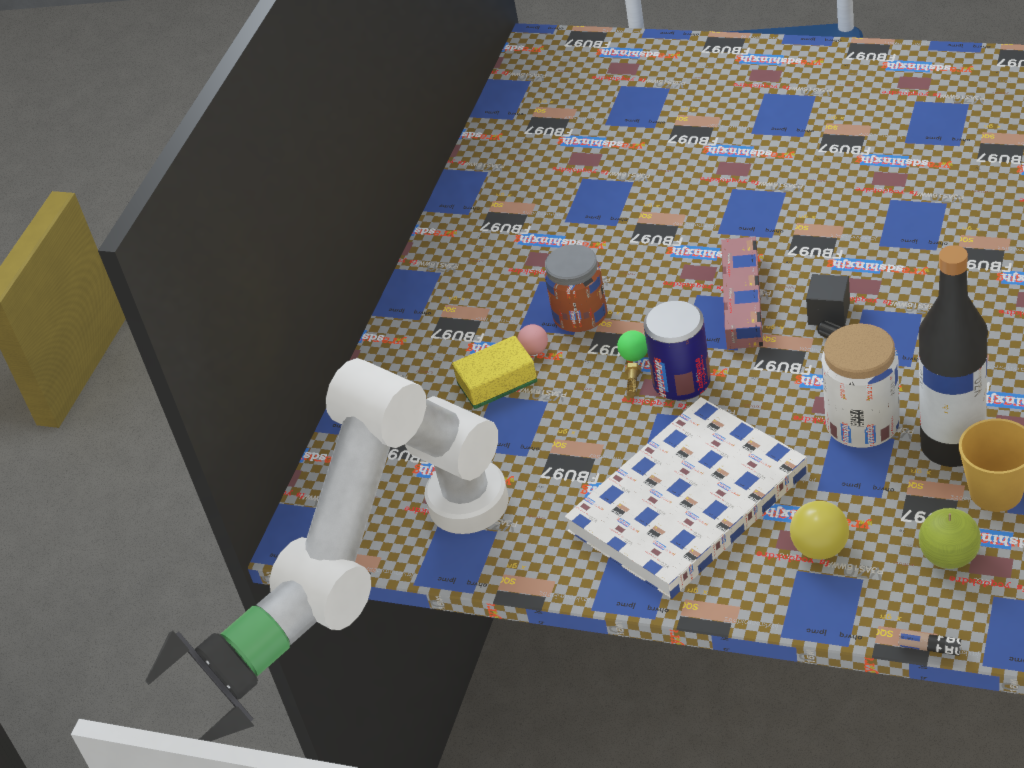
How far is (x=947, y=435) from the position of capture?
2.237m

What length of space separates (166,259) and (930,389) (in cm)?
87.0

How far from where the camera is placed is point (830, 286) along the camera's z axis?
2455 mm

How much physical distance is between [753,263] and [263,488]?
0.703 metres

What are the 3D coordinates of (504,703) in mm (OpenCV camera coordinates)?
(-12, 519, 3135)

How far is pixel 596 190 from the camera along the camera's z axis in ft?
8.990

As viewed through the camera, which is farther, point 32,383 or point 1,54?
point 1,54

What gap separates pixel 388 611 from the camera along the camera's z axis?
9.174 feet

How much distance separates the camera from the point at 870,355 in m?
2.239

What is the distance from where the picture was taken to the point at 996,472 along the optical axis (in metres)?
2.152

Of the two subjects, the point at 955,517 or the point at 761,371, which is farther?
the point at 761,371

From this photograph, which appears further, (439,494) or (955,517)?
(439,494)

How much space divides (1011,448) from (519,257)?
0.760 metres

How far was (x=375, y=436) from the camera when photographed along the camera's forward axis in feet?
6.869

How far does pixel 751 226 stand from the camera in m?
2.633

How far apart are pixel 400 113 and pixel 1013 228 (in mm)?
839

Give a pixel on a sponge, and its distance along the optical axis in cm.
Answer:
(494, 372), 245.4 cm

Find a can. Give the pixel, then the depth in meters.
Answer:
(677,350), 2.353 meters

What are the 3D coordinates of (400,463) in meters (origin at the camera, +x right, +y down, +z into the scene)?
(-0.140, 0.100, 2.420)
